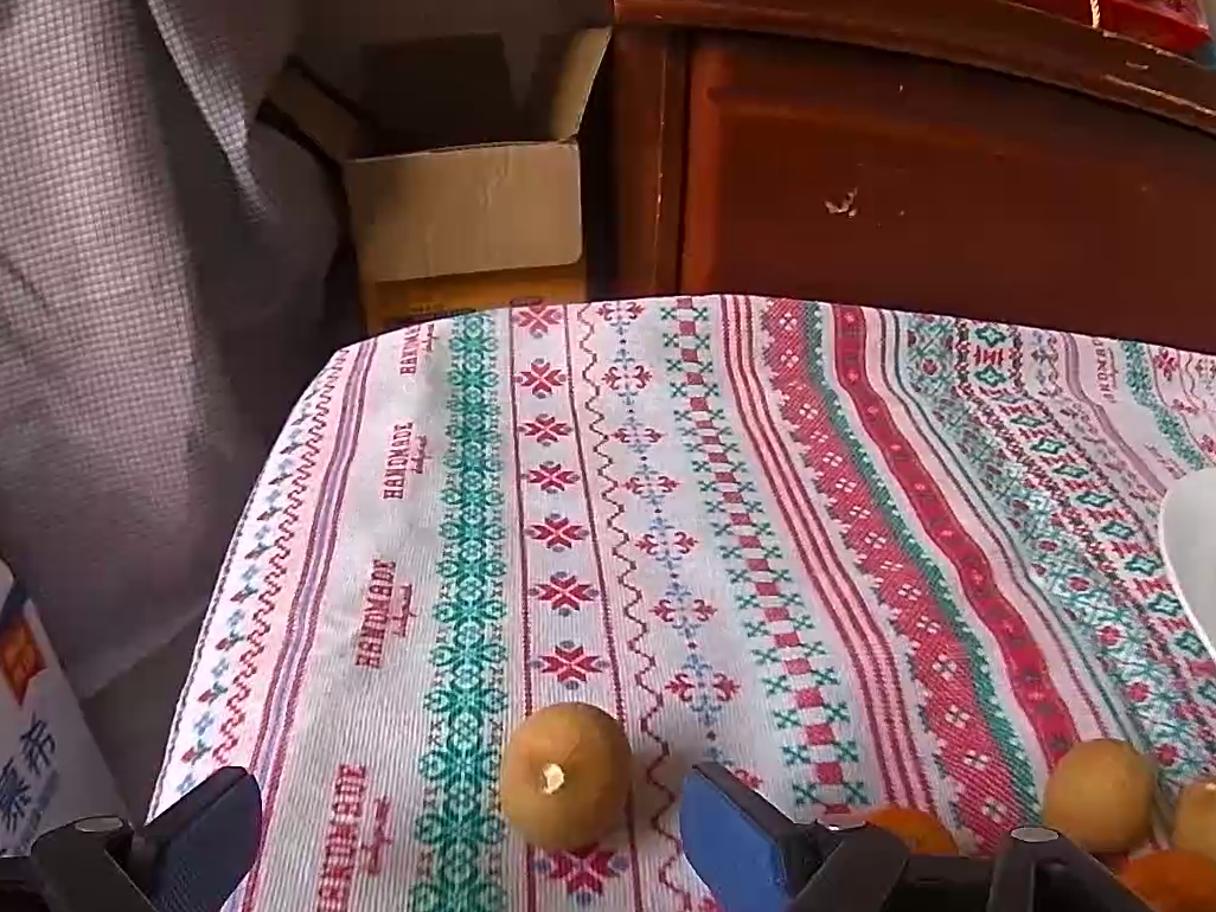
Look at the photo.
* **the small brown round fruit located at (569, 757) measured width:** 2.6 centimeters
